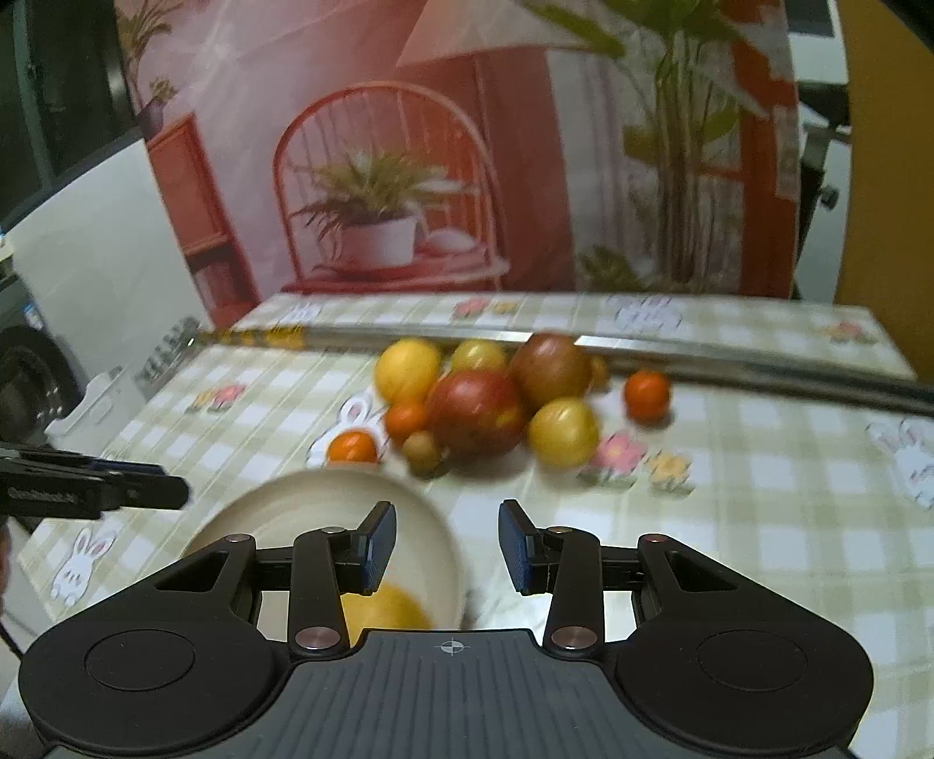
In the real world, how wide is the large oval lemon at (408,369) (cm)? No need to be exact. 6 cm
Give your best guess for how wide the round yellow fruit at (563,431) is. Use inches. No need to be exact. 2 in
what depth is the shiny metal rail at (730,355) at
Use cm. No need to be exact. 33 cm
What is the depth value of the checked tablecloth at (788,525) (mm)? 223 mm
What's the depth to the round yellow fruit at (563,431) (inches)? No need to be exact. 12 in
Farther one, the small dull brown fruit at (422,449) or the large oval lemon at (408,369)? The large oval lemon
